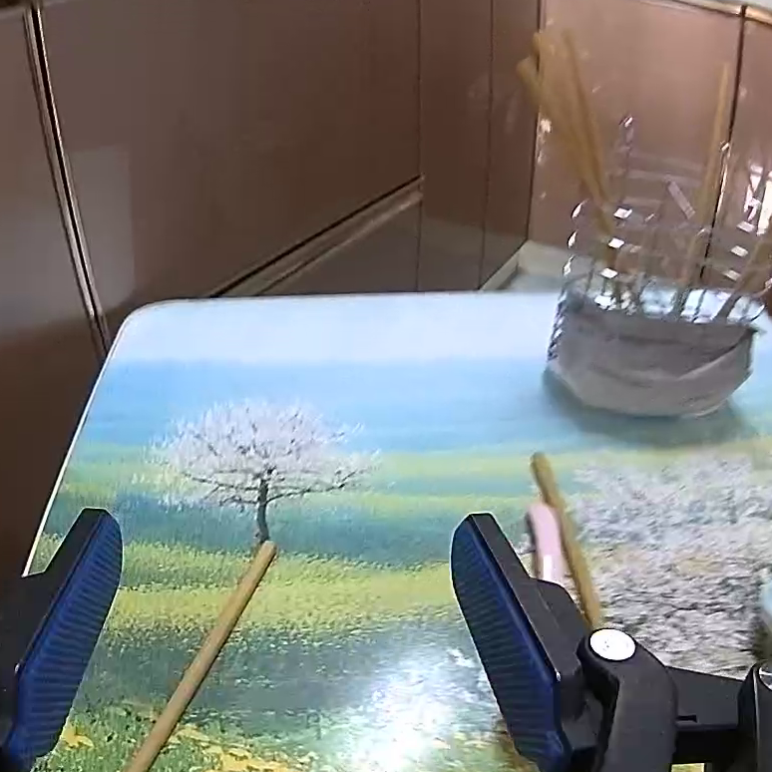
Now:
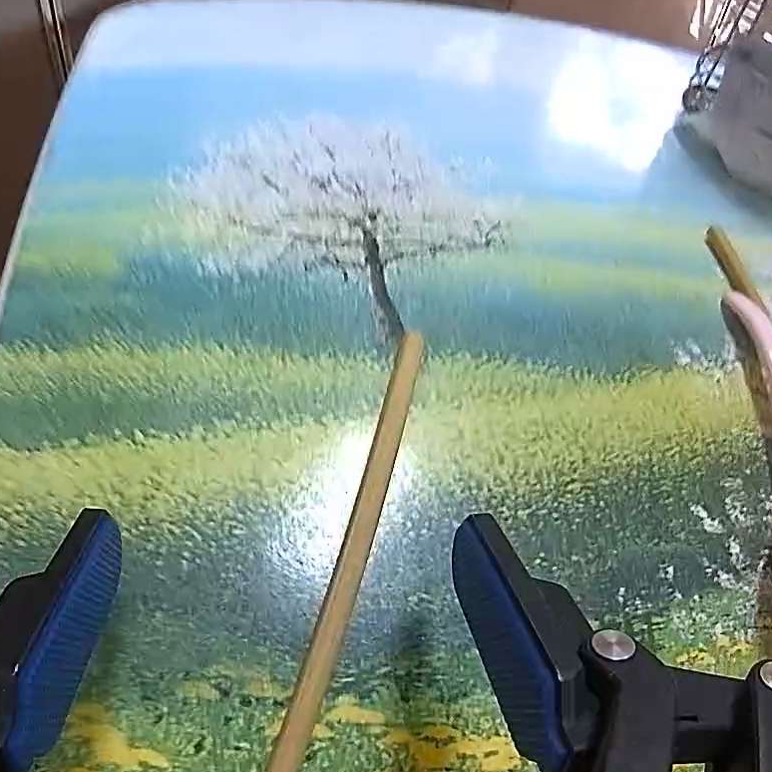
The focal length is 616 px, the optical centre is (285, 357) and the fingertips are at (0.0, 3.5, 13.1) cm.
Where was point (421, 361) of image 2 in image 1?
[272, 558]
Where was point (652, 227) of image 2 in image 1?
[483, 461]
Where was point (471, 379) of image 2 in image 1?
[303, 569]
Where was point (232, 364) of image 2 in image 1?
[167, 554]
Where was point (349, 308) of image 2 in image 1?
[240, 527]
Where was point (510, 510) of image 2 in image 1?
[308, 641]
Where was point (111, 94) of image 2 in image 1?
[128, 379]
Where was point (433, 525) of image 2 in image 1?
[258, 644]
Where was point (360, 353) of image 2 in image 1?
[239, 552]
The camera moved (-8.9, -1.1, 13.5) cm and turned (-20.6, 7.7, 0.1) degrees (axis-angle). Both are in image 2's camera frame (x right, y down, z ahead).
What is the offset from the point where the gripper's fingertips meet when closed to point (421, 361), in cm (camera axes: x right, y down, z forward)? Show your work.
Same point in image 1: (272, 558)
Lens distortion: small
With the camera's turn undone = (272, 558) rotated by (20.6, -7.7, -0.1) degrees = (190, 331)
Shift in x = 190 - 421 = -231 px
Pixels from centre = 190 - 285 = -95 px
Depth = (focal length * move right - pixels from centre * move ahead) / shift = (616 * (-8.9) - (-95) * 13.5) / (-231) = (-5482.4 - (-1282.5)) / (-231) = -4199.9 / (-231) = 18.2 cm
Right of the camera = (x - centre x) * depth / focal length = (421 - 285) * 18.2 / 616 = 4.0 cm
Down from the camera = (y - centre y) * depth / focal length = (361 - 357) * 18.2 / 616 = 0.1 cm
From the fingertips = (right, down, depth) - fingertips = (4.0, 0.1, 18.2) - (0.0, 3.5, 13.1) = (4.0, -3.4, 5.1) cm
Between the fingers? no
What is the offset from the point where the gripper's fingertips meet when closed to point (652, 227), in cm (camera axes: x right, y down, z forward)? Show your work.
Same point in image 1: (483, 461)
Lens distortion: too large to triangulate
Estimated depth ≈ 22.7 cm
Right of the camera ≈ 15.8 cm
Down from the camera ≈ -5.6 cm
From the fingertips = (right, down, depth) - fingertips = (15.8, -5.6, 22.7) - (0.0, 3.5, 13.1) = (15.8, -9.1, 9.6) cm
Between the fingers? no
